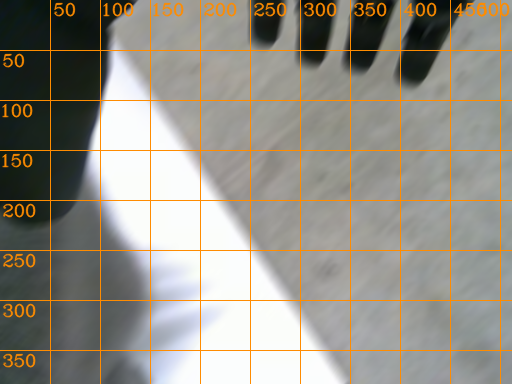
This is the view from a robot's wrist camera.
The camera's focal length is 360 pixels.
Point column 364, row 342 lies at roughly forty-nine centimetres from the camera.
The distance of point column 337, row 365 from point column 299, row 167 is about twenty-nine centimetres.
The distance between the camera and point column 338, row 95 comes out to fifty-four centimetres.
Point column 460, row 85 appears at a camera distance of forty-seven centimetres.
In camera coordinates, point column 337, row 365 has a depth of forty-nine centimetres.
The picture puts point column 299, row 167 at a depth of fifty-five centimetres.
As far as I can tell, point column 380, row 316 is forty-eight centimetres from the camera.
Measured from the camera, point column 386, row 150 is fifty centimetres away.
